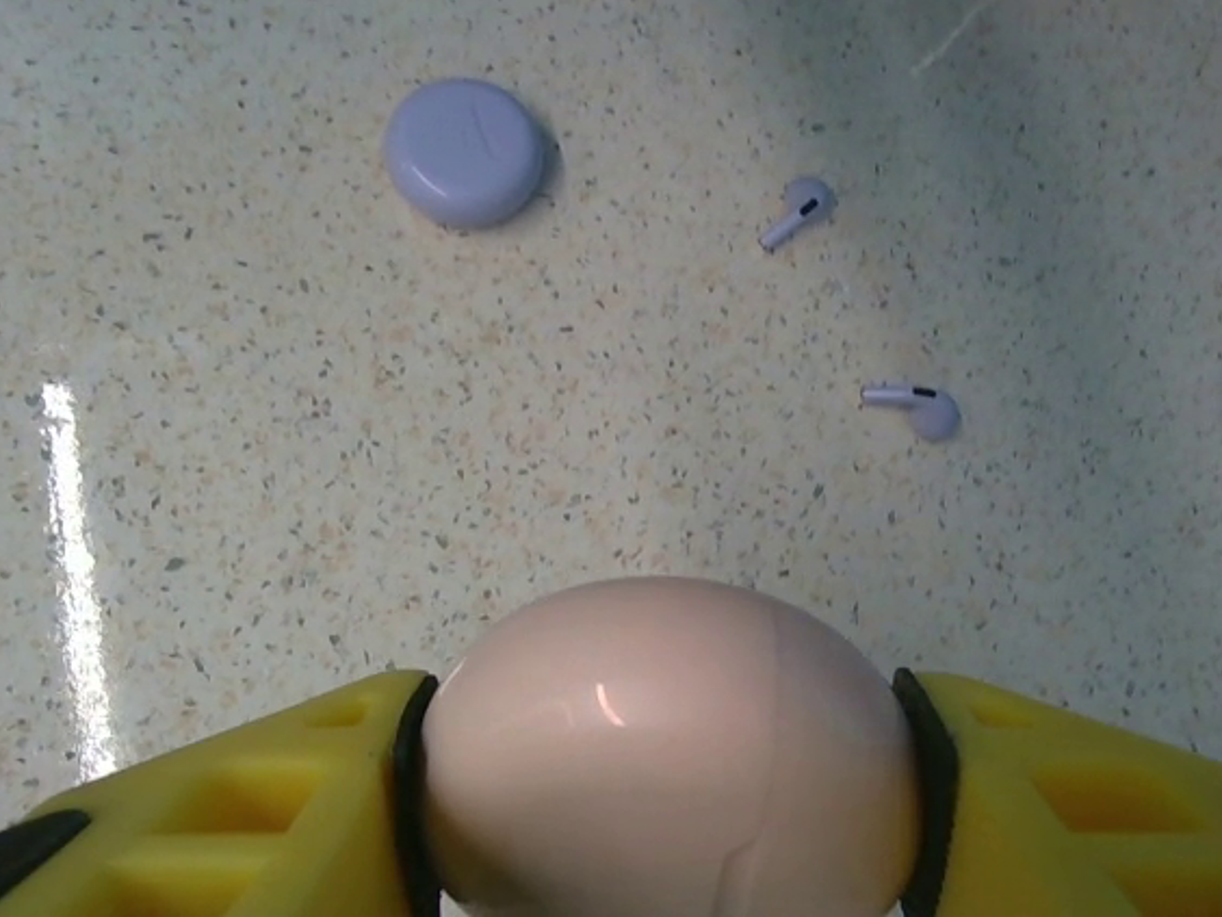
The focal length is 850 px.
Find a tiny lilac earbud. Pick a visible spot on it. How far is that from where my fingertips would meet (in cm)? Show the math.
Where the fingertips would meet: at (670, 720), depth ≈ 9.3 cm
Tiny lilac earbud: at (937, 417), depth ≈ 28.0 cm
Forward = object depth - fingertip depth = 28.0 - 9.3 = 18.7 cm
Right of the fingertips ≈ 9.1 cm
Down from the fingertips ≈ -3.1 cm
Distance = √(forward² + right² + down²) = √(18.7² + 9.1² + (-3.1)²) = 21.0 cm
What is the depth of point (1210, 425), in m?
0.313
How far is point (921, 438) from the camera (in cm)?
28.9
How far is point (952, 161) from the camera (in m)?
0.322
